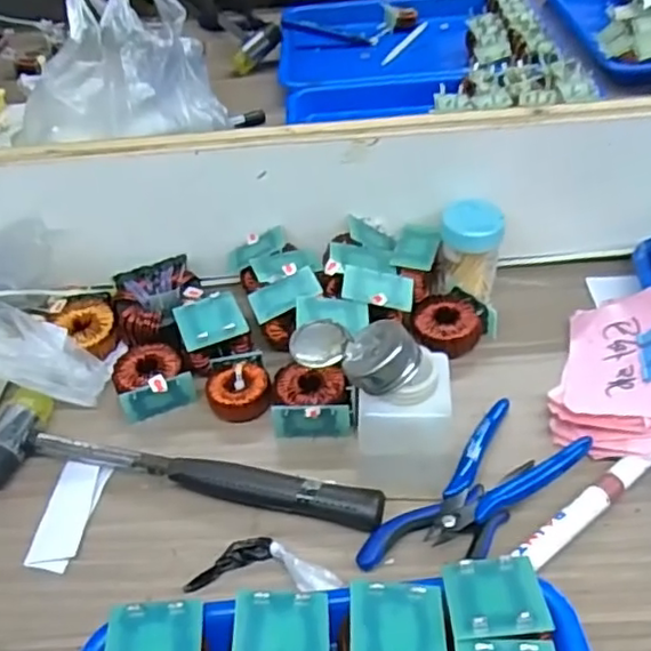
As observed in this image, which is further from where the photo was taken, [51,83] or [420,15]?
[420,15]

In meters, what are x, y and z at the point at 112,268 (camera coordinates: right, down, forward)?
(-0.172, -0.046, 0.562)

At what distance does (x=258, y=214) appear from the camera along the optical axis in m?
0.544

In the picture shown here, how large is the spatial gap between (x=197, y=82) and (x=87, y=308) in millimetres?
265

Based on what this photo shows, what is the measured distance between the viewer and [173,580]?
1.327 ft

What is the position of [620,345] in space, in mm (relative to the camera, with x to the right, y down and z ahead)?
(203, 14, 487)

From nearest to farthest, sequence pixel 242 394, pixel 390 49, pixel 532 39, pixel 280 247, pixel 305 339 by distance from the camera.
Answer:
pixel 305 339 → pixel 242 394 → pixel 280 247 → pixel 532 39 → pixel 390 49

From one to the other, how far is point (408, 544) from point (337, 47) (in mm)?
735

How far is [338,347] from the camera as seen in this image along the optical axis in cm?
39.5

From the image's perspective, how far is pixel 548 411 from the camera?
1.521 ft

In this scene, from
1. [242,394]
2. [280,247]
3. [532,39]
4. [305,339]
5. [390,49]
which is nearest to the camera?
[305,339]

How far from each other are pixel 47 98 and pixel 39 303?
0.548 ft

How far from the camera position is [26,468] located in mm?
464

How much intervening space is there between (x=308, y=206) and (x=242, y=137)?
72mm

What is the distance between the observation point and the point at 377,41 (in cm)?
95.7

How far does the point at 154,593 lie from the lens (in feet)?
1.310

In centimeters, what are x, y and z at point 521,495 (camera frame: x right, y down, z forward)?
(11.4, 9.9, 41.0)

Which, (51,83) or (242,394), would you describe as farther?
(51,83)

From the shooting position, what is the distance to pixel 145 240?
55.1cm

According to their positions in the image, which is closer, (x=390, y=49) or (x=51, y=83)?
(x=51, y=83)

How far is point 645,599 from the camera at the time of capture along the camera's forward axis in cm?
38.2

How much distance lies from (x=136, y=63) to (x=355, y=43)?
44.5cm

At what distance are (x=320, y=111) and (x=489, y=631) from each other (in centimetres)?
61.2
